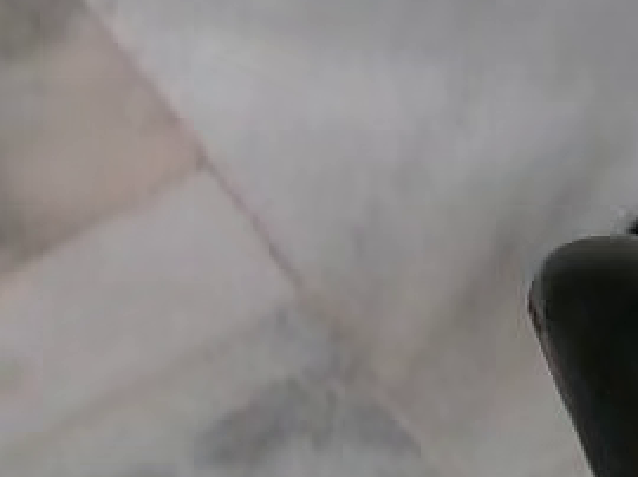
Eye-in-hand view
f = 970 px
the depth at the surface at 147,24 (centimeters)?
Roughly 65.6 centimeters.
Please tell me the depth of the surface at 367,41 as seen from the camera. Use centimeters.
Roughly 63.3 centimeters.
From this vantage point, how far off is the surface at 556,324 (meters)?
Roughly 0.105 meters.
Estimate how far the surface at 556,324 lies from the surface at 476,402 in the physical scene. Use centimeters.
Roughly 54.2 centimeters.
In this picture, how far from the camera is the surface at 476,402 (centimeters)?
Roughly 63.3 centimeters.
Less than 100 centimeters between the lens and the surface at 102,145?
Yes.
